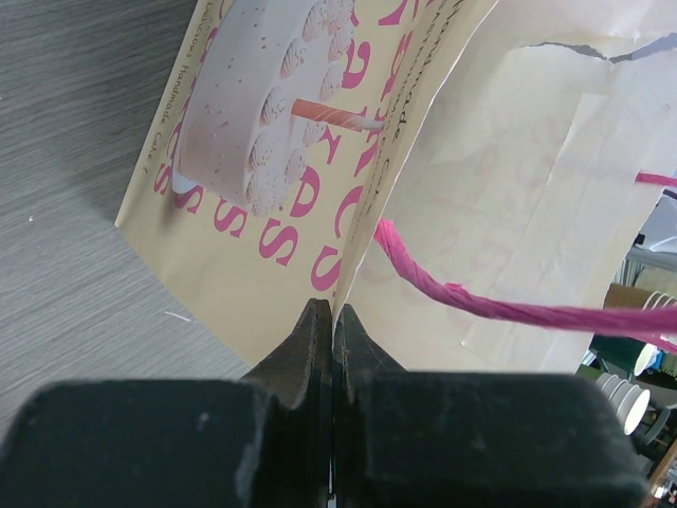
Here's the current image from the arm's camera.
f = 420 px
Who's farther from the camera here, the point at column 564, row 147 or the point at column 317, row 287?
The point at column 564, row 147.
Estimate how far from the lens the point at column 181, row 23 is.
28.0 cm.
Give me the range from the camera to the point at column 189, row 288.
20.2 cm.
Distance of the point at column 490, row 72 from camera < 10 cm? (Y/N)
N.
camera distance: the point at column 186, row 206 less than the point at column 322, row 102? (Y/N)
N.
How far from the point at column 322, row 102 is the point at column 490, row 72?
13.4 cm.
